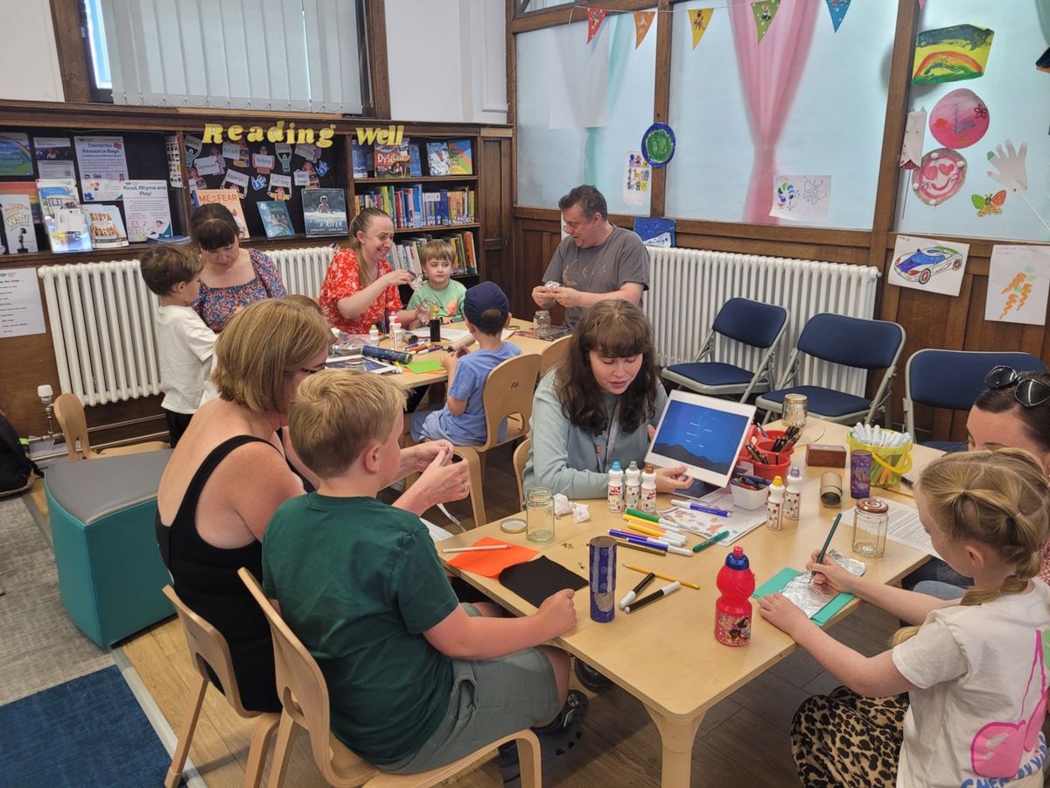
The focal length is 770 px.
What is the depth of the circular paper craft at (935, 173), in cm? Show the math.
Opposite edges: (939, 148), (939, 205)
Physical span ≈ 28.9 cm
Apparent span = 205 − 148 = 57 px
Distance = focal length × physical span / apparent span = 770 × 28.9 / 57 = 390.4 cm
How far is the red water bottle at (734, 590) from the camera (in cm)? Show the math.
Opposite edges: (737, 545), (733, 647)
Physical span ≈ 19.1 cm
Apparent span = √((737 − 733)² + (647 − 545)²) = 102 px
Distance = focal length × physical span / apparent span = 770 × 19.1 / 102 = 144.2 cm
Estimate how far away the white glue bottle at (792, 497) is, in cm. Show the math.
Opposite edges: (795, 466), (790, 521)
Physical span ≈ 14.3 cm
Apparent span = √((795 − 790)² + (521 − 466)²) = 55 px
Distance = focal length × physical span / apparent span = 770 × 14.3 / 55 = 200.2 cm
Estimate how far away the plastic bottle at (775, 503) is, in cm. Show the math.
Opposite edges: (777, 475), (773, 530)
Physical span ≈ 13.5 cm
Apparent span = √((777 − 773)² + (530 − 475)²) = 55 px
Distance = focal length × physical span / apparent span = 770 × 13.5 / 55 = 189.0 cm
